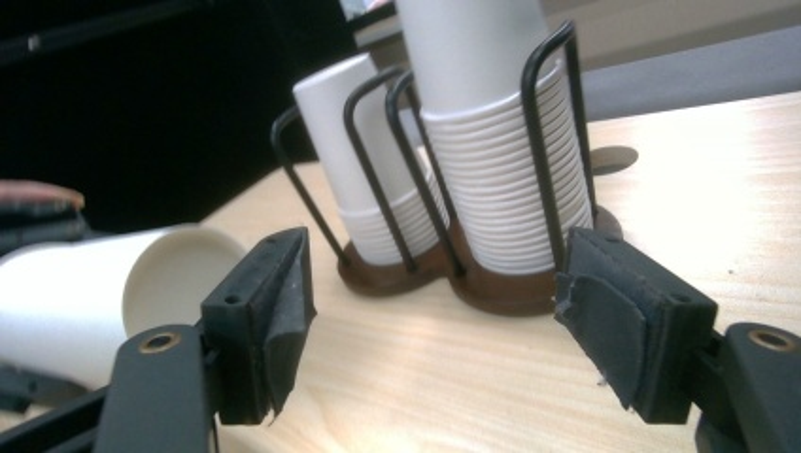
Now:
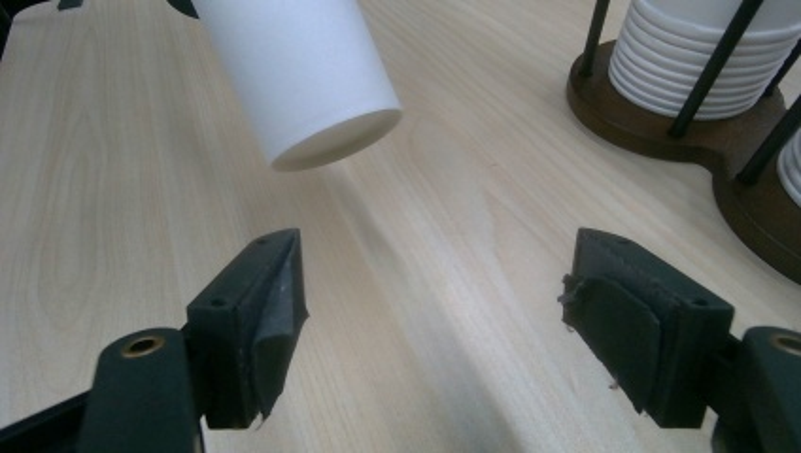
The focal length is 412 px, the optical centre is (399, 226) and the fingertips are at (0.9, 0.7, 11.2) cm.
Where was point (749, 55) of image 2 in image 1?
[405, 213]
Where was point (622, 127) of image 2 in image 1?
[385, 283]
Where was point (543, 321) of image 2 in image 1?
out of view
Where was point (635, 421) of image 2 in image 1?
out of view
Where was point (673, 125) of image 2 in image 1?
[406, 266]
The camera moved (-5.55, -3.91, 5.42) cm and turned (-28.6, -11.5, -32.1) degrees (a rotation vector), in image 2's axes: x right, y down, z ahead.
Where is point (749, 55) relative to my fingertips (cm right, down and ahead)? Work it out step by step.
Match in image 1: (405, 213)
Lens distortion: small
With the camera's turn undone = (405, 213) rotated by (28.6, 11.5, 32.1) degrees = (565, 25)
Shift in x = 565 - 749 = -184 px
Pixels from centre = 565 - 399 = 166 px
Depth = (focal length × move right - pixels from centre × move ahead) / shift = (412 × (-5.55) - 166 × 5.42) / (-184) = (-2286.6 - 899.72) / (-184) = -3186.32 / (-184) = 17.3 cm
Right of the camera = (x - centre x) × depth / focal length = (749 - 399) × 17.3 / 412 = 14.7 cm
Down from the camera = (y - centre y) × depth / focal length = (55 - 226) × 17.3 / 412 = -7.2 cm
From the fingertips = (right, down, depth) - fingertips = (14.7, -7.2, 17.3) - (0.9, 0.7, 11.2) = (13.8, -7.9, 6.1) cm
If I closed now, would that point be between the fingertips? no
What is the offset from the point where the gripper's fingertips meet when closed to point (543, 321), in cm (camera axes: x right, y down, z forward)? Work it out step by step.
Match in image 1: out of view, so can't triangulate
Depth by eye ≈ 16.0 cm
Right of the camera = (x - centre x) × depth / focal length = (543 - 399) × 16.0 / 412 = 5.6 cm
Down from the camera = (y - centre y) × depth / focal length = (321 - 226) × 16.0 / 412 = 3.7 cm
From the fingertips = (right, down, depth) - fingertips = (5.6, 3.7, 16.0) - (0.9, 0.7, 11.2) = (4.7, 3.0, 4.8) cm
If I closed now, would that point be between the fingertips? no
